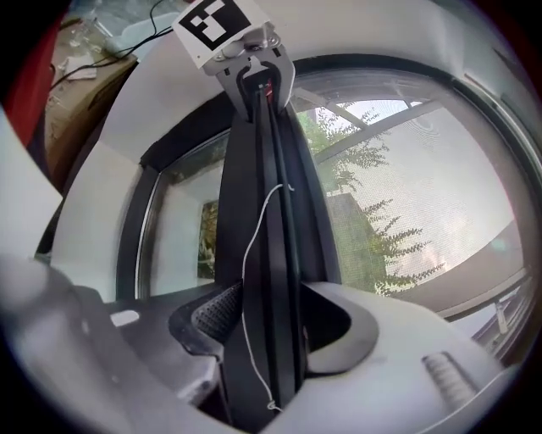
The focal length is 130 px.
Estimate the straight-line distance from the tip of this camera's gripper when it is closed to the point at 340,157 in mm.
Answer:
538

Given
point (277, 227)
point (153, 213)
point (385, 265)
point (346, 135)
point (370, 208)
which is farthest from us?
point (153, 213)

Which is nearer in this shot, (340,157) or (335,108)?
(335,108)

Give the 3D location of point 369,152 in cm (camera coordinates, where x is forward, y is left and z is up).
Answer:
(38.0, -37.4, 24.5)

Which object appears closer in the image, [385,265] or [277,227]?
[277,227]

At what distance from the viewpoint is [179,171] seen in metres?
0.541

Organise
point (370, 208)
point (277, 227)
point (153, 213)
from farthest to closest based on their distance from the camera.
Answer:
point (153, 213) → point (370, 208) → point (277, 227)

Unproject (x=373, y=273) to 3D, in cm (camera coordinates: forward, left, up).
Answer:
(25.6, -26.1, -14.2)

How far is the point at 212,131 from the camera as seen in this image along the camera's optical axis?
408mm

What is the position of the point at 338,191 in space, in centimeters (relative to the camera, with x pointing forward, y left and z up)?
(42.7, -24.6, 9.5)

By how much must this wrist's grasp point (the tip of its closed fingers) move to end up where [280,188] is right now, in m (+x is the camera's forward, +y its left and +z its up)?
(0.012, -0.017, 0.080)

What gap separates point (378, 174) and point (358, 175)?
72mm

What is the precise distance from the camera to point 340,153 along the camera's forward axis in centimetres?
45.3

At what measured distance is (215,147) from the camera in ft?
1.532

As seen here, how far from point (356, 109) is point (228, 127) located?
0.469 m

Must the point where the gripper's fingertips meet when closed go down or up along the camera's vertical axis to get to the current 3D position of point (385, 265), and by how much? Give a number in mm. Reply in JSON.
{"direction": "down", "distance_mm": 81}

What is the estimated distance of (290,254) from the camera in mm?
101

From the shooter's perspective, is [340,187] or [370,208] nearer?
[370,208]

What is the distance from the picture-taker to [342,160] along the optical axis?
0.443 meters

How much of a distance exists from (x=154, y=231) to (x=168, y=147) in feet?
1.311

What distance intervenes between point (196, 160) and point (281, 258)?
0.608m

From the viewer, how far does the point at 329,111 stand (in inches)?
13.14

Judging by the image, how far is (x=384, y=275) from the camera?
10.91 inches

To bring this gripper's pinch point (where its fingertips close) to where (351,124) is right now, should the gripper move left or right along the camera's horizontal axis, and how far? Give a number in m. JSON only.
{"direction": "right", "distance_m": 0.306}

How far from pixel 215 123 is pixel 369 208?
0.600 m

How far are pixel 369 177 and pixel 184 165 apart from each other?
777mm

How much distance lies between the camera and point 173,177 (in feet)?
1.838
